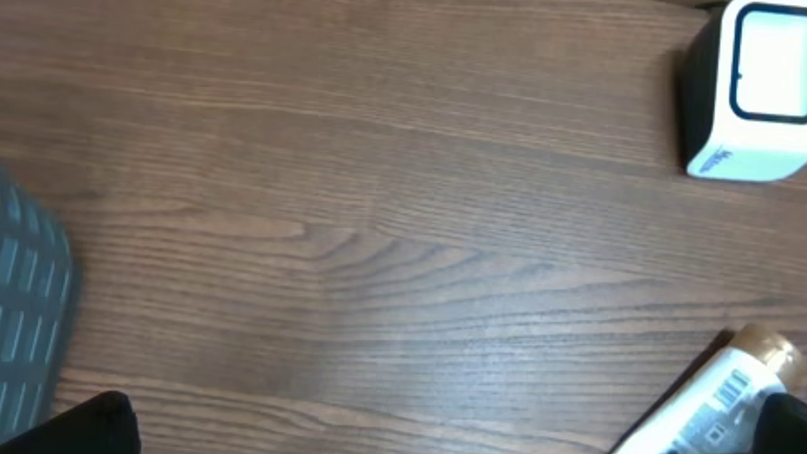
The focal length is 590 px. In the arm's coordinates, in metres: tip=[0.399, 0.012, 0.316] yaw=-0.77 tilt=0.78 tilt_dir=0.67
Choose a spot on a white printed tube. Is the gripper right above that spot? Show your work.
White printed tube: pixel (701, 425)
Where the gripper would land: (375, 412)
Error right in the image ≈ 0.214 m
Error up in the image ≈ -0.008 m
Image right, in the arm's axes = (cos(yaw), sin(yaw)) = (cos(-0.77), sin(-0.77)) = (0.718, -0.696)
Image up, in the arm's axes = (-sin(yaw), cos(yaw)) = (0.696, 0.718)
Move = error right * image right + error up * image up = 0.214 * (0.718, -0.696) + (-0.008) * (0.696, 0.718) = (0.148, -0.155) m
Goal = tip + move = (0.399, 0.012) + (0.148, -0.155) = (0.547, -0.143) m
Distance to move = sqrt(0.148^2 + (-0.155)^2) = 0.214 m
Lined up (within 0.02 m)? 0.214 >= 0.02, so no
